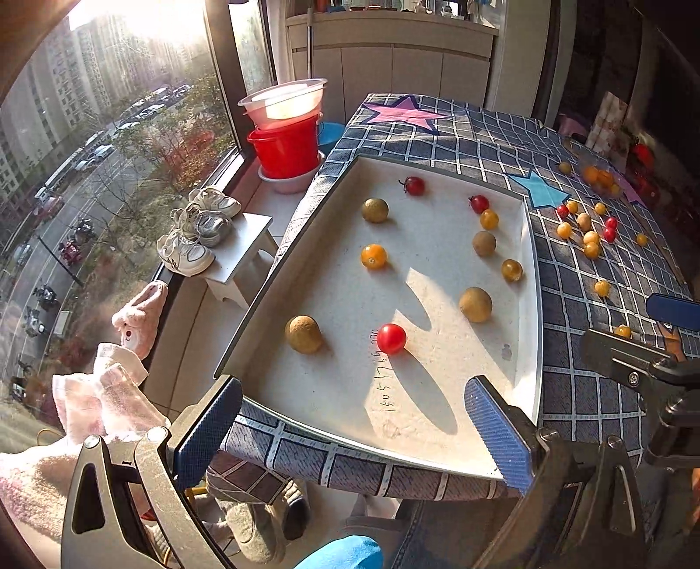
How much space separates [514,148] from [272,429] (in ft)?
1.82

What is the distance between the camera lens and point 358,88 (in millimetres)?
1253

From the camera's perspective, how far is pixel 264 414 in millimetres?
175

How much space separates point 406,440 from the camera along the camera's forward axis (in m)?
0.16

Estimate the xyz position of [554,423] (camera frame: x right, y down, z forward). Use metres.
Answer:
(0.164, 0.101, 0.157)

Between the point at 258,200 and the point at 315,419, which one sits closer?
the point at 315,419

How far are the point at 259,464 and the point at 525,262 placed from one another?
0.29m

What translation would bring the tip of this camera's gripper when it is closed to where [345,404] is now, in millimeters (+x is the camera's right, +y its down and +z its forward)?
(-5, 38, 46)

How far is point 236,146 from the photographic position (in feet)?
3.73

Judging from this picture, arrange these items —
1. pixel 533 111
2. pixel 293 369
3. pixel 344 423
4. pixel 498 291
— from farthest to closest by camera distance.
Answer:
pixel 533 111, pixel 498 291, pixel 293 369, pixel 344 423

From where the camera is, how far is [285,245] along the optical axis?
26.9 cm

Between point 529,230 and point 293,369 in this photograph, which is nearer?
point 293,369

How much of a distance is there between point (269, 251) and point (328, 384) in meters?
0.84

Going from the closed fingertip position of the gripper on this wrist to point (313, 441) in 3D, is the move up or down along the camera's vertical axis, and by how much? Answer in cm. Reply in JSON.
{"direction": "down", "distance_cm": 6.2}

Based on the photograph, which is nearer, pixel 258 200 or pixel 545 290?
pixel 545 290

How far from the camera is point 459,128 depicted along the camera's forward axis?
433 millimetres

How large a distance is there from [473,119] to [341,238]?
0.49 m

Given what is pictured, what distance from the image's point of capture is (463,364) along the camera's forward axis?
7.40 inches

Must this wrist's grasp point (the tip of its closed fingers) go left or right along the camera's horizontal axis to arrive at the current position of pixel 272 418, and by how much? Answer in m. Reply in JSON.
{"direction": "left", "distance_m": 0.057}

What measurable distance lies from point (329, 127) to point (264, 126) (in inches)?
23.42

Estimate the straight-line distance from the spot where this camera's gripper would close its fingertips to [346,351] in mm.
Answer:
66

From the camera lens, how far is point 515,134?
448 mm

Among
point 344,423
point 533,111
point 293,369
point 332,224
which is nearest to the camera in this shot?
point 344,423

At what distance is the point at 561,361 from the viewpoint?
0.18 m

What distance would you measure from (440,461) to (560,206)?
1.180 feet

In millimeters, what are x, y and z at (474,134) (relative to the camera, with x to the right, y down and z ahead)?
(240, -325, 420)

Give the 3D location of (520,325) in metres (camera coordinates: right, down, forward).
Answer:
(0.146, 0.023, 0.202)
